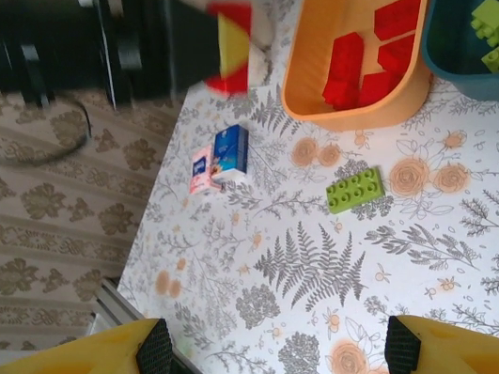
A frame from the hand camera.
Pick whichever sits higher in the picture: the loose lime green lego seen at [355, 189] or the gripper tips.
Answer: the loose lime green lego seen at [355, 189]
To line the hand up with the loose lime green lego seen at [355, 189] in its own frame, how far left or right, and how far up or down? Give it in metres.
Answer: 0.088 metres right and 0.090 metres down
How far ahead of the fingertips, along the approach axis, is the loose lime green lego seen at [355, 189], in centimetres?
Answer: 28.8 centimetres
